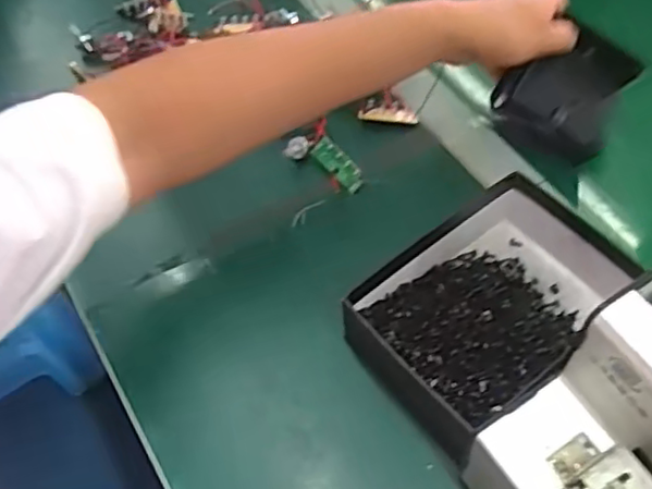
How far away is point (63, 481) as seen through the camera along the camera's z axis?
1249 mm

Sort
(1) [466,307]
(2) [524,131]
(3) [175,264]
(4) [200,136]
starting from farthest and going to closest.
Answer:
(2) [524,131]
(3) [175,264]
(1) [466,307]
(4) [200,136]

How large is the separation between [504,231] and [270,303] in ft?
0.573

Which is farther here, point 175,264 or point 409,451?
point 175,264

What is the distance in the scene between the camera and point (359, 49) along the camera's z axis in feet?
1.426

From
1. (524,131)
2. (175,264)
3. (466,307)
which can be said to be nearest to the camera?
(466,307)

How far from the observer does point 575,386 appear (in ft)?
1.117

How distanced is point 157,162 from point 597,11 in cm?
61.5

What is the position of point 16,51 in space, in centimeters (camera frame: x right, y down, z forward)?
(-28.6, -17.9, 65.5)

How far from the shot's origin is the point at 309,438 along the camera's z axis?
0.428 meters

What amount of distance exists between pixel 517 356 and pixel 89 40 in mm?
452

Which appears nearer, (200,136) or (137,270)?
(200,136)

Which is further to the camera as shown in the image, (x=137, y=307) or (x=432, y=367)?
(x=137, y=307)

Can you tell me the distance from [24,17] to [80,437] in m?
0.812

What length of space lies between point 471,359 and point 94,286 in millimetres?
256

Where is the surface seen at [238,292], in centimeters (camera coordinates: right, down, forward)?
(-6.1, 3.4, 48.9)

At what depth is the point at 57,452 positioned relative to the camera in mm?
1242

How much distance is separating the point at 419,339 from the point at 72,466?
1021mm

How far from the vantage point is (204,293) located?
0.488 meters

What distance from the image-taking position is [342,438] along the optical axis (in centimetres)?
42.6

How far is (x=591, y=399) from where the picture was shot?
33.4 centimetres

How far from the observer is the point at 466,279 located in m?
0.465

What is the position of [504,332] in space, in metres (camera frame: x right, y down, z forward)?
(0.115, 0.057, 0.437)
